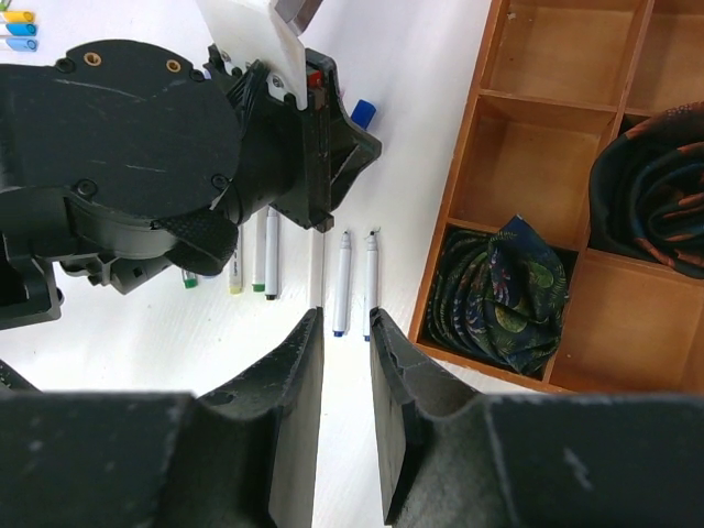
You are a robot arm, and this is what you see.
Q: Compared with the jaws, is the thin white pen barrel at column 275, row 270 on the left or the right?
A: left
Q: Looking down the gripper's axis, how far ahead of the tips is the thin white pen barrel at column 275, row 270? No need to be exact. Don't use digits.
A: fifteen centimetres
